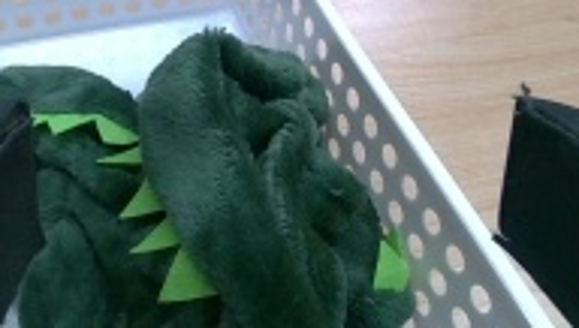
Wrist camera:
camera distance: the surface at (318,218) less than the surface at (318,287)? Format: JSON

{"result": false}

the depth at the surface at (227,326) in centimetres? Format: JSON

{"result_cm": 16.5}

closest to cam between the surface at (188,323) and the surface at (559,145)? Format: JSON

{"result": "surface at (559,145)"}

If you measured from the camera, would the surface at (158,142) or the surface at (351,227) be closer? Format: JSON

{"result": "surface at (158,142)"}

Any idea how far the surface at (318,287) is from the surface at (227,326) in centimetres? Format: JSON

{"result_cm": 2.7}

